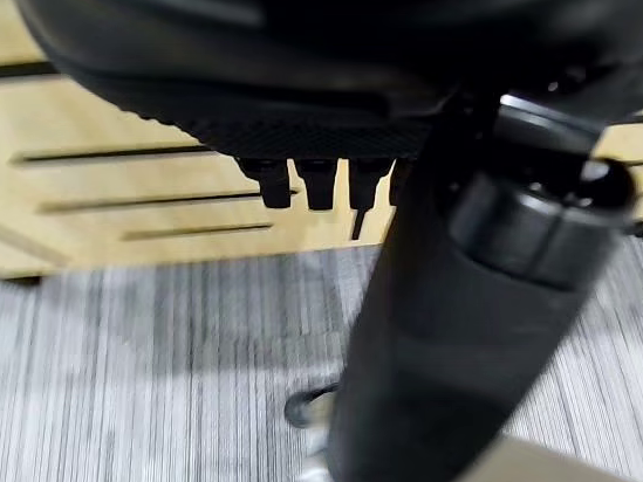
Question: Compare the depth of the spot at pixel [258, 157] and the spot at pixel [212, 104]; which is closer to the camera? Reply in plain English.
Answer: Of the spot at pixel [258, 157] and the spot at pixel [212, 104], the lower depth value goes to the spot at pixel [212, 104].

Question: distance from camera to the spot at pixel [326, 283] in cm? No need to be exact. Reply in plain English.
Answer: From where the picture was taken, the spot at pixel [326, 283] is about 67 cm away.

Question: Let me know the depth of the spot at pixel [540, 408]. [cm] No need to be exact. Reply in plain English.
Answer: The camera depth at the spot at pixel [540, 408] is 60 cm.

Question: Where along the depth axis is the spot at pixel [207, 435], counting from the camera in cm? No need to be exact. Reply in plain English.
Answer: The distance between the lens and the spot at pixel [207, 435] is 58 cm.

